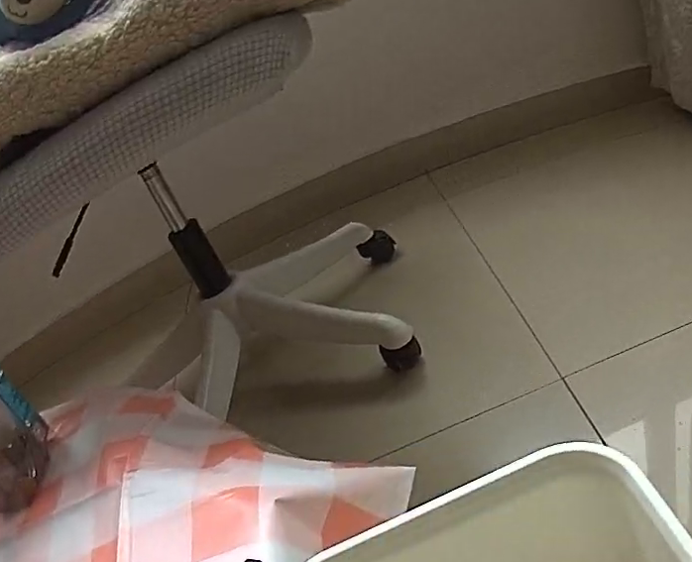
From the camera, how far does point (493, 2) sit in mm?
1212

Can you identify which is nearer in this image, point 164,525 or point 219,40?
point 164,525

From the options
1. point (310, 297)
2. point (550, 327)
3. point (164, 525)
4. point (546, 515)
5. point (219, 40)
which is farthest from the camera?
point (310, 297)

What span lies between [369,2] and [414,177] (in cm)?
41.8

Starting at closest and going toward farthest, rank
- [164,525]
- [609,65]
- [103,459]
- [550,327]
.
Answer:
[164,525] → [103,459] → [550,327] → [609,65]

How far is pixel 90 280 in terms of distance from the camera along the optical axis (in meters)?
1.411

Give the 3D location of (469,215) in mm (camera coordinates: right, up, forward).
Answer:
(228, 126, 1139)

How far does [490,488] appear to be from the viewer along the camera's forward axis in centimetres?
32.2

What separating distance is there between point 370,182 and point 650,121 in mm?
641

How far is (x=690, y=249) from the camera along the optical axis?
0.820m

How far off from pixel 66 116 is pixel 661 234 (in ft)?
2.754

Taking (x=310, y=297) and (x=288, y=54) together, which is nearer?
(x=288, y=54)

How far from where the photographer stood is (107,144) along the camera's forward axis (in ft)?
1.773

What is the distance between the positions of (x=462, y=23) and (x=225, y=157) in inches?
22.74

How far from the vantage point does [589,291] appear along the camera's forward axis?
830 millimetres

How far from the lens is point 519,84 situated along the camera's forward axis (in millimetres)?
1306

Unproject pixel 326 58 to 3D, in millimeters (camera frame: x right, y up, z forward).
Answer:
(-62, 472, 1250)

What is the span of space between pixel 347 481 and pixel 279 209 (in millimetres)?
1008

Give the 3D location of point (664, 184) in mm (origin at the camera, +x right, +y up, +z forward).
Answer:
(554, 193, 984)

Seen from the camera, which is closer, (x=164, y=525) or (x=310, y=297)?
(x=164, y=525)

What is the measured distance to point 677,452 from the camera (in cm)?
56.1

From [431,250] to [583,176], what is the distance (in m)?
0.330

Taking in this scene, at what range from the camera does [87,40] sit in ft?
1.703
